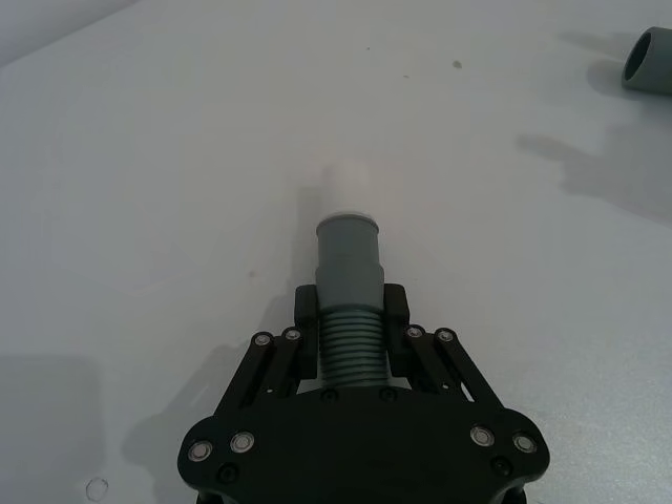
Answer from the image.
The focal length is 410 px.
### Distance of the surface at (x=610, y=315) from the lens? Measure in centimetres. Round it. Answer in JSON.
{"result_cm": 17}

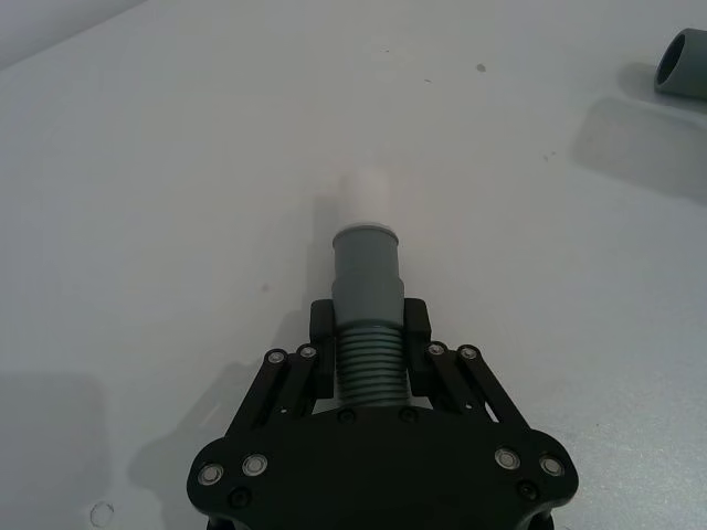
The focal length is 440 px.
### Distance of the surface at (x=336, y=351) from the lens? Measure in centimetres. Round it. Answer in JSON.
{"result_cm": 15}

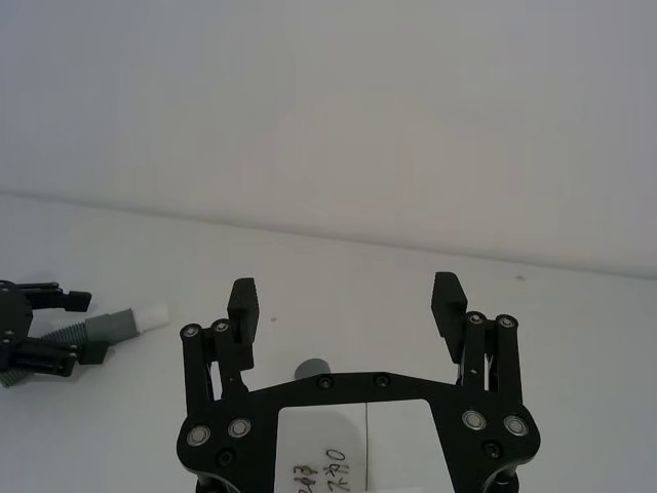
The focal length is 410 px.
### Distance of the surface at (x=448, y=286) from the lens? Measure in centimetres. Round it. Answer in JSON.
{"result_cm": 16}

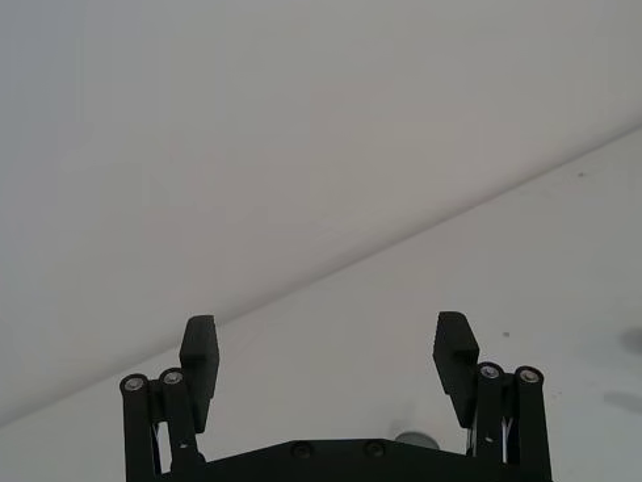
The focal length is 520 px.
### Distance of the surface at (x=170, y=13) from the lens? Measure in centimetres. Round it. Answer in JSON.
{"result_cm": 31}

